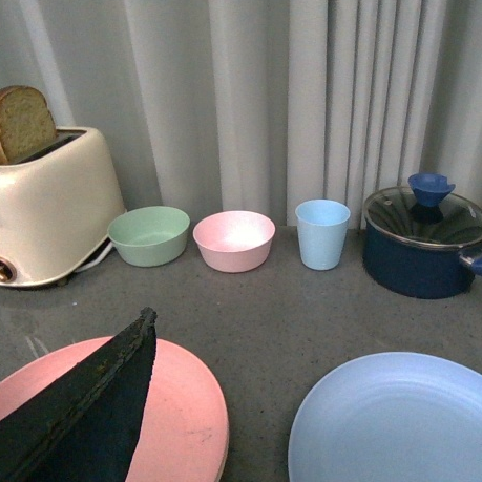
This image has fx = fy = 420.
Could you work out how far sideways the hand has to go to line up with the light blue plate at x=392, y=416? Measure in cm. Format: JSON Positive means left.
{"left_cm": -8.6}

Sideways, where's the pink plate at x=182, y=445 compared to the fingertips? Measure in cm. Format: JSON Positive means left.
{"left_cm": 10.1}

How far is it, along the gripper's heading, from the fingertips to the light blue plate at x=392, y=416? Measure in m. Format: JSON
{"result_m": 0.176}

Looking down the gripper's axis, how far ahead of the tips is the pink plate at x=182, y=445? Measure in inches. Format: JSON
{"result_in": 5.5}

